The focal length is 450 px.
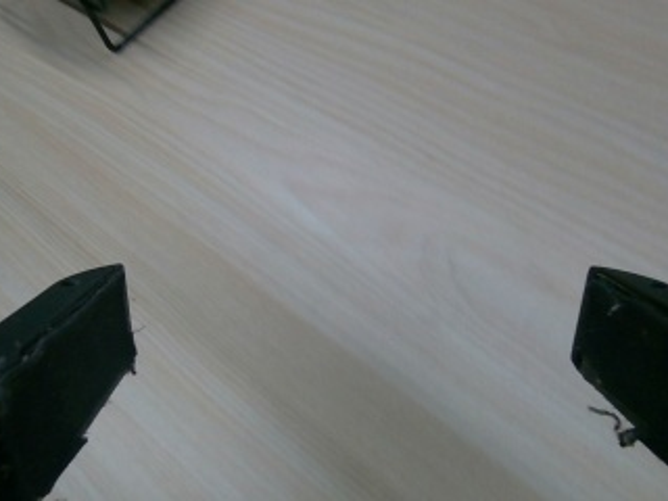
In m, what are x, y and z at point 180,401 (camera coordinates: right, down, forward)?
(-0.068, 0.067, 0.196)

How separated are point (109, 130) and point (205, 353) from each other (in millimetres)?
151

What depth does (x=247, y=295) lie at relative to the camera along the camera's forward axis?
0.216m

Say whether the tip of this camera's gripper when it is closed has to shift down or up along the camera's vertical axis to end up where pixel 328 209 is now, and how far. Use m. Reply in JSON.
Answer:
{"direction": "up", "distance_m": 0.030}

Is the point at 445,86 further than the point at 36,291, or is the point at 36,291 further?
the point at 445,86

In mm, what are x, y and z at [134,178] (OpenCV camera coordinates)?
(-111, -40, 246)

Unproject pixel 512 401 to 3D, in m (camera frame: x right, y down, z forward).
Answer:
(0.075, 0.064, 0.194)

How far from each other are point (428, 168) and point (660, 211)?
113mm

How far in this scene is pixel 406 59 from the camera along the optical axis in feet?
0.908

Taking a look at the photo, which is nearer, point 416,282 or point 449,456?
point 449,456

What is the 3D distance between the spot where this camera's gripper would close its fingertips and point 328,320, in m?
0.101

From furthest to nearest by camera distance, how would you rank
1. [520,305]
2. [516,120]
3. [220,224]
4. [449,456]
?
1. [516,120]
2. [220,224]
3. [520,305]
4. [449,456]

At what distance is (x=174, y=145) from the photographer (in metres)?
0.255

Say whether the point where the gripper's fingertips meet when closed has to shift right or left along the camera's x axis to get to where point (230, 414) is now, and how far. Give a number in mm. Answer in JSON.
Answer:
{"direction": "left", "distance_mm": 48}

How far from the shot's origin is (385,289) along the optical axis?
21.6cm

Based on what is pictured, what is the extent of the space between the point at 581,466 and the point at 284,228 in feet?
0.536

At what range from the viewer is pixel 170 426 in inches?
7.57

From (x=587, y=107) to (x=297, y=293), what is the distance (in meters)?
0.191

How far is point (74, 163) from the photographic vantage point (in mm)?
252

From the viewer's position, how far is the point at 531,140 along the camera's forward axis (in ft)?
0.817

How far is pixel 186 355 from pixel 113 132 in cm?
14.5

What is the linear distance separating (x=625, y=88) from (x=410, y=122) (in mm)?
123

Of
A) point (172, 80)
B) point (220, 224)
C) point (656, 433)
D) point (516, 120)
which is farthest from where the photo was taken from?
point (172, 80)

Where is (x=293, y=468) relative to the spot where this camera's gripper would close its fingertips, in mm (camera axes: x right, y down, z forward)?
(-20, 81, 72)

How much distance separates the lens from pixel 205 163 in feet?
0.816

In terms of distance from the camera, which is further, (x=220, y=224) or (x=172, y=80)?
(x=172, y=80)

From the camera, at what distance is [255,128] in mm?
258
